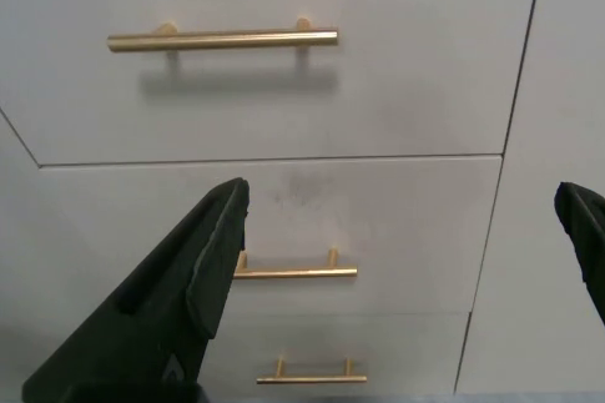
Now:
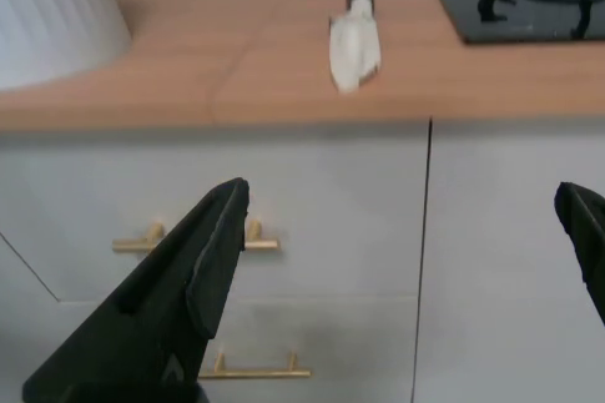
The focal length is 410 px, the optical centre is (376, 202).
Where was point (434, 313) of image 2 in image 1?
[515, 210]
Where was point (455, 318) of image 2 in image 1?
[539, 220]
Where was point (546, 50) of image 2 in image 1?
out of view
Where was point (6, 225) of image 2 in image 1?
out of view
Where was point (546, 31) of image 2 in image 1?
out of view
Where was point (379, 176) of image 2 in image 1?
out of view
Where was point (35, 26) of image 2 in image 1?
out of view
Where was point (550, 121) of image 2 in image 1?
out of view
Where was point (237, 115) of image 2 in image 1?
out of view
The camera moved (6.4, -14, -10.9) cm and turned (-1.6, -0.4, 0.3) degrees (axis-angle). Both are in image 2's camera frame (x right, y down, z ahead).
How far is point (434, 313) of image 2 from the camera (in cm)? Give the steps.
In image 1: (515, 210)
Lens distortion: small
With the camera's turn undone = (515, 210) rotated by (1.6, 0.4, -0.3) degrees = (518, 198)
Shift in y = 198 - 313 = -115 px
Pixels from centre = 198 - 202 = -4 px
Depth = (focal length · move down - pixels from centre · move ahead) / shift = (410 · (-14) - (-4) · (-10.9)) / (-115) = (-5740 - 43.6) / (-115) = -5783.6 / (-115) = 50.3 cm
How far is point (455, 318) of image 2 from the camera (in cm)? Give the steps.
In image 1: (539, 220)
Lens distortion: small
With the camera's turn undone = (539, 220) rotated by (1.6, 0.4, -0.3) degrees = (542, 208)
Shift in y = 208 - 318 = -110 px
Pixels from centre = 208 - 202 = 6 px
Depth = (focal length · move down - pixels from centre · move ahead) / shift = (410 · (-14) - 6 · (-10.9)) / (-110) = (-5740 - (-65.4)) / (-110) = -5674.6 / (-110) = 51.6 cm
